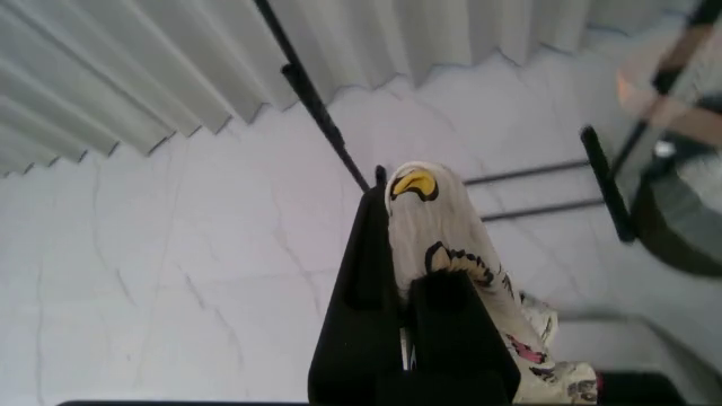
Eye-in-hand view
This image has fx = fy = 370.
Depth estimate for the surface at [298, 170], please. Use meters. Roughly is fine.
1.48
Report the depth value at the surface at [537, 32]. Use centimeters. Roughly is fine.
129
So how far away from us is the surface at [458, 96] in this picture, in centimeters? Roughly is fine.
141
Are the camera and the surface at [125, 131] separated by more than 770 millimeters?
yes
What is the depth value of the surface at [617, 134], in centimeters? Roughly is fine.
118
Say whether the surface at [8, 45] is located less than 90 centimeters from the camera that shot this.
no
